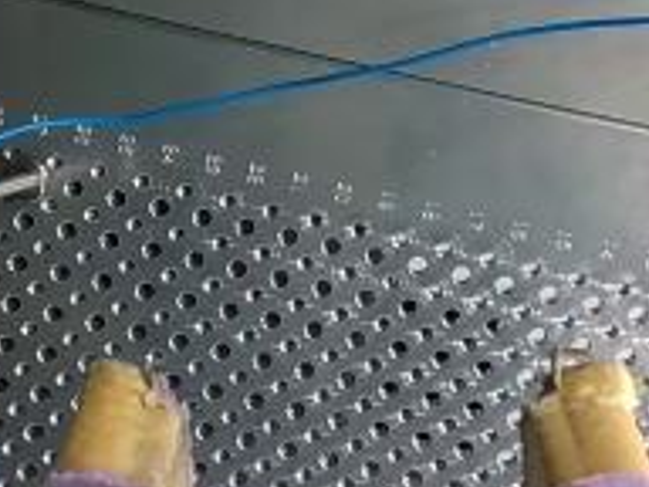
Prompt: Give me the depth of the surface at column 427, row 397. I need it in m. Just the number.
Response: 0.469

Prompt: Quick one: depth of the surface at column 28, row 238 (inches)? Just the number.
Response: 18.5

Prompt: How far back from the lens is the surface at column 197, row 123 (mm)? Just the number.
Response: 453

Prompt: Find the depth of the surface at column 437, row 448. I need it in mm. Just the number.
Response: 469

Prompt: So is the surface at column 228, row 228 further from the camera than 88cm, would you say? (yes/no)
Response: No

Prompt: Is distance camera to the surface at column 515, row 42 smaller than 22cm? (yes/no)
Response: No

